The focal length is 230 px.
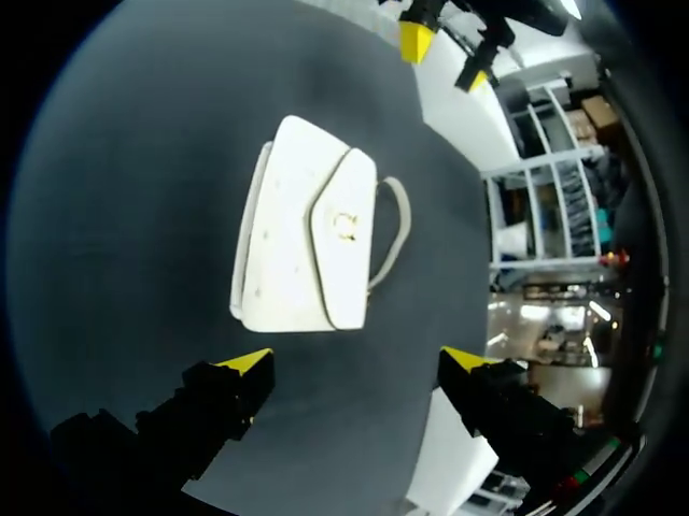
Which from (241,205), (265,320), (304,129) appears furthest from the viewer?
(241,205)

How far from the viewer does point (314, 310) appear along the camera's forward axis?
193mm

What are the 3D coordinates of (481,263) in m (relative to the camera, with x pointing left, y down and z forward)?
(-0.339, -0.010, 0.552)

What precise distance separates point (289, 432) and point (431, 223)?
40.8 cm

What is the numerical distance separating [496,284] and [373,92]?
2392 mm

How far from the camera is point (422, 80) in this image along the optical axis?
0.430m

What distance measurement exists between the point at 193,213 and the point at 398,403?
0.403 meters

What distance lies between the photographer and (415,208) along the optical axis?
1.236 feet

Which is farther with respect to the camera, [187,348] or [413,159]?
[413,159]

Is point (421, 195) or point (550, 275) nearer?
point (421, 195)

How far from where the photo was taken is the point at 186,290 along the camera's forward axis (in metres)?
0.172

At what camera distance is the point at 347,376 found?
0.278m

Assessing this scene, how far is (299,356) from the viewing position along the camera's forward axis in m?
0.240

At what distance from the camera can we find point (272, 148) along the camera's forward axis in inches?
6.69

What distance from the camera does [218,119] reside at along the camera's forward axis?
0.606 feet

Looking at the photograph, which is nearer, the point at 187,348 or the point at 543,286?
the point at 187,348

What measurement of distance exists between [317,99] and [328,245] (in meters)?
0.238

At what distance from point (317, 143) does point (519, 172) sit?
2.989m

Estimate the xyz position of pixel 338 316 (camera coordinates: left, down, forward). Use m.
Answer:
(0.016, 0.045, 0.206)

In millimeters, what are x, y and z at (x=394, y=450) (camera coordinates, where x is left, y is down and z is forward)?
(-75, 355, 333)

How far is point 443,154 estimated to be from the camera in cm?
46.2

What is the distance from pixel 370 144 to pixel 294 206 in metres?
0.213

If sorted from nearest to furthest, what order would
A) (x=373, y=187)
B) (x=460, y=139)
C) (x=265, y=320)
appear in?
(x=265, y=320) → (x=373, y=187) → (x=460, y=139)
